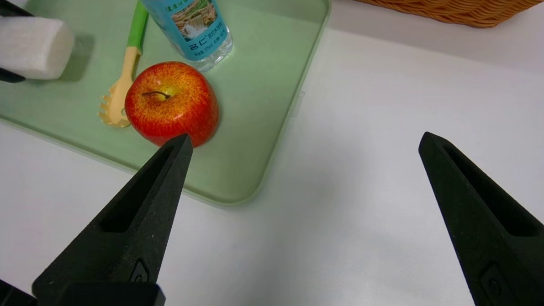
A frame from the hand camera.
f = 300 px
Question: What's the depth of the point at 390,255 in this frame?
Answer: 25.3 centimetres.

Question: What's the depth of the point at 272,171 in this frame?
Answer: 29.1 centimetres.

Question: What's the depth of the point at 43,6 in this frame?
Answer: 39.8 centimetres.

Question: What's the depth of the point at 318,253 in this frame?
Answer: 26.2 centimetres.

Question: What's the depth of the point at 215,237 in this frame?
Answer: 27.9 centimetres.

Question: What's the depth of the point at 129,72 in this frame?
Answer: 33.2 centimetres.

